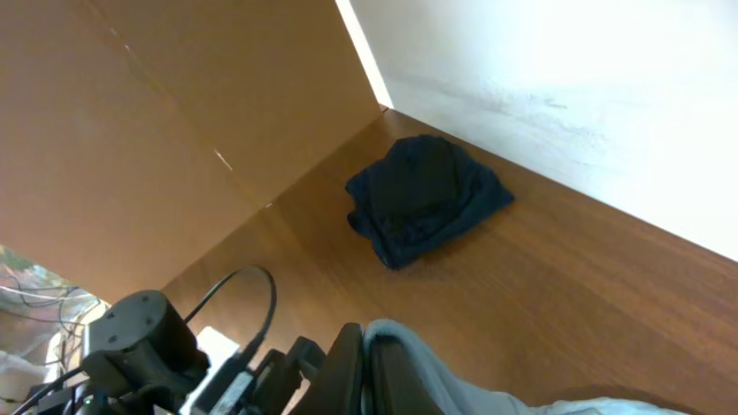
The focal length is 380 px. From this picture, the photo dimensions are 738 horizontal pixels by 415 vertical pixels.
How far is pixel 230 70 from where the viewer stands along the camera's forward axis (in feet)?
2.538

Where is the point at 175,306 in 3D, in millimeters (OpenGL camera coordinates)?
(-433, -228, -848)

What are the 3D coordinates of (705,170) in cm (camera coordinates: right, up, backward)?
(41.1, 4.4, -44.8)

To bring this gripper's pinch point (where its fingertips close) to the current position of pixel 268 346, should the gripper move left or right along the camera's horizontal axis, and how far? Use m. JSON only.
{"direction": "left", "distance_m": 0.178}

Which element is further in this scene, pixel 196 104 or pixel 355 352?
pixel 196 104

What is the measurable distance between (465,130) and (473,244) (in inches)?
11.17

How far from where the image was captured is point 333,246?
2.582ft

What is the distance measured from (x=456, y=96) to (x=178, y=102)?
0.562 meters

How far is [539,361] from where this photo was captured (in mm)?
504

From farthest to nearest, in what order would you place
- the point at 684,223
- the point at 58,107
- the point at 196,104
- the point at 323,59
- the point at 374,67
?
the point at 374,67, the point at 323,59, the point at 196,104, the point at 58,107, the point at 684,223

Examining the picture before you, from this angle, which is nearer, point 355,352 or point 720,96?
point 355,352

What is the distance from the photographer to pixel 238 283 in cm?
82.1

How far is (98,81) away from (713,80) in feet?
2.886

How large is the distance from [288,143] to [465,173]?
444 millimetres

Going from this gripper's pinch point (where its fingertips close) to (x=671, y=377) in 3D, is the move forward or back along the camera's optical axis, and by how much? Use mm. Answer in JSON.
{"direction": "forward", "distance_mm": 345}

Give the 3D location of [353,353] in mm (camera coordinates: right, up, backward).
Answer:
(-2, -29, -75)

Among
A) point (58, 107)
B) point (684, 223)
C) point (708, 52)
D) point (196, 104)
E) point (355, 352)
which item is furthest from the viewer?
point (196, 104)

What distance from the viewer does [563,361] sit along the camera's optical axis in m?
0.493

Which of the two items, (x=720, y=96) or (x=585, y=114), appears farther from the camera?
(x=585, y=114)

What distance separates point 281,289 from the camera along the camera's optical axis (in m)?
0.760

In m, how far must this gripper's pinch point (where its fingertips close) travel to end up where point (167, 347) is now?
0.265

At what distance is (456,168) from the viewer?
73.5cm

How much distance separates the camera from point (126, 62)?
0.666 meters

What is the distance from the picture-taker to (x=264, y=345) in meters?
0.686

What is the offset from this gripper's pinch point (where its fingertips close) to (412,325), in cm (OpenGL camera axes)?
(7.6, -15.9, -51.1)

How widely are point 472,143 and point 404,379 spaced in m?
0.820

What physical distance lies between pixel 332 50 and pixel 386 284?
56.1 centimetres
